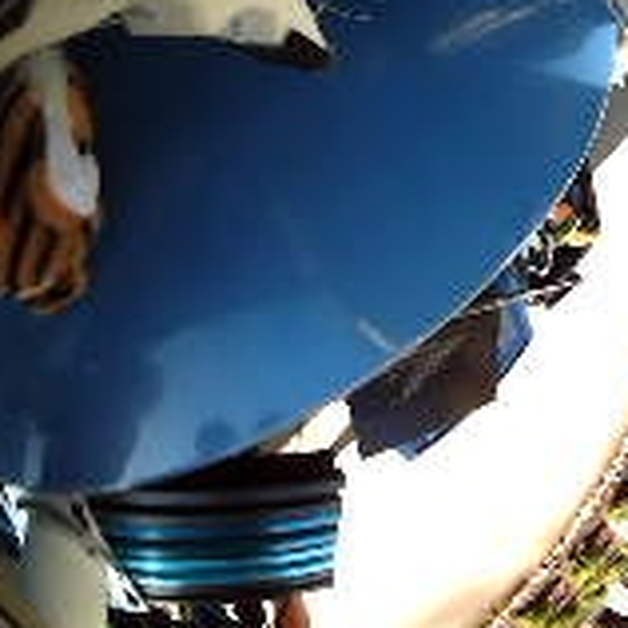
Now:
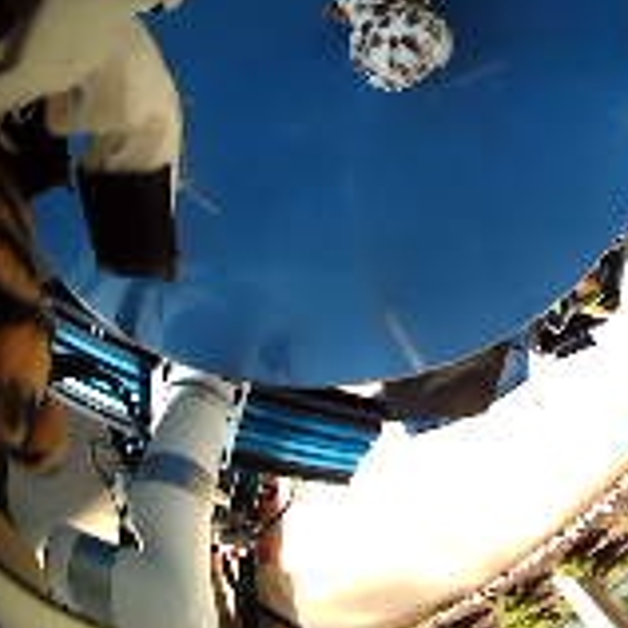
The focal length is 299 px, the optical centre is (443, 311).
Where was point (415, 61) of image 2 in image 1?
out of view
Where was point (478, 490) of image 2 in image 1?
[508, 472]
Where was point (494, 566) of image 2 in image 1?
[549, 536]
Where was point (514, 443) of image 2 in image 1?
[528, 411]
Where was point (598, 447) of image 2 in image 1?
[610, 386]
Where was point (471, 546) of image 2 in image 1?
[518, 528]
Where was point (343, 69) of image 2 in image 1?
out of view
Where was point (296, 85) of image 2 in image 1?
out of view
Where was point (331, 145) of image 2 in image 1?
out of view
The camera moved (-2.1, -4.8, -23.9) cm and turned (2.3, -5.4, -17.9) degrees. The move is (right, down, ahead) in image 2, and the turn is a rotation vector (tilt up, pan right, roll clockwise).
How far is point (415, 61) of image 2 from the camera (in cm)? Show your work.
In image 1: out of view, so can't triangulate
Estimated depth ≈ 20.6 cm
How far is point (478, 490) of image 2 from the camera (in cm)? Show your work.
In image 1: (508, 472)
Lens distortion: too large to triangulate
Estimated depth ≈ 218.5 cm
